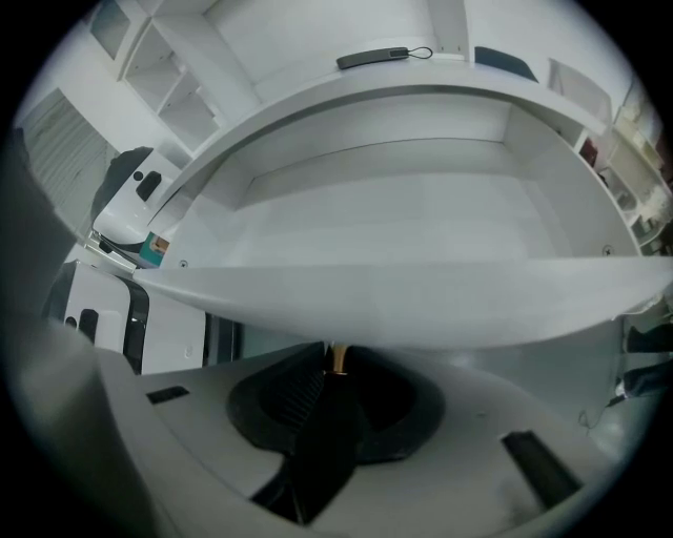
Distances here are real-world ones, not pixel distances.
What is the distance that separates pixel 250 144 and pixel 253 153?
0.021 meters

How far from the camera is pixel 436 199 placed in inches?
5.46

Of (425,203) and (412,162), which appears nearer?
(425,203)

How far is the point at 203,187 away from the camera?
0.725 ft

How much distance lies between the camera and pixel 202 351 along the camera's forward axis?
0.671m

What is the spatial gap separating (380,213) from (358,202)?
0.032m

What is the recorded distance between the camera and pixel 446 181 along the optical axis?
14.1 cm

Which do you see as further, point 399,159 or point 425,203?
point 399,159

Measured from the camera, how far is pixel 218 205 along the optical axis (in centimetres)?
25.1

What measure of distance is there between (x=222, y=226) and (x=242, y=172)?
0.421ft

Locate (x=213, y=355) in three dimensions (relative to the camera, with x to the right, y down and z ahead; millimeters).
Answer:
(-720, 525, 710)

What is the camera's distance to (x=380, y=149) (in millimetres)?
200

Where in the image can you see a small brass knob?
(338,361)

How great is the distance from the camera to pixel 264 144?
245mm

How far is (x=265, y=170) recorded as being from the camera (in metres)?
0.295

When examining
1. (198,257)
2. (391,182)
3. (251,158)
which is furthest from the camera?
(251,158)

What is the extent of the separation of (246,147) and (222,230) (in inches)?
6.95

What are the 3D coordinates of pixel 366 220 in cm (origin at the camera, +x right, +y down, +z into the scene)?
(3.0, -4.7, 15.8)
